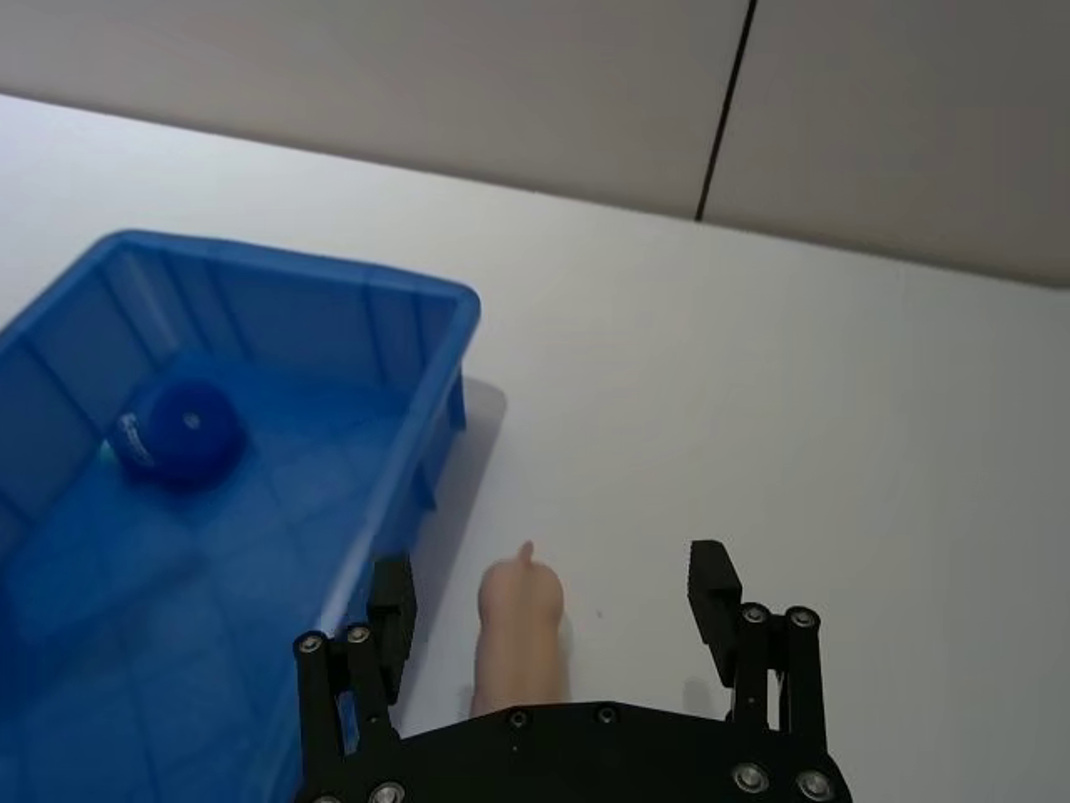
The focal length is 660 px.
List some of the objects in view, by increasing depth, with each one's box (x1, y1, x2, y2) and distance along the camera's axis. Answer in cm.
beige rubber toy: [471, 542, 565, 716], 21.8 cm
blue plastic bin: [0, 233, 480, 803], 25.3 cm
blue cap: [107, 378, 246, 488], 27.9 cm

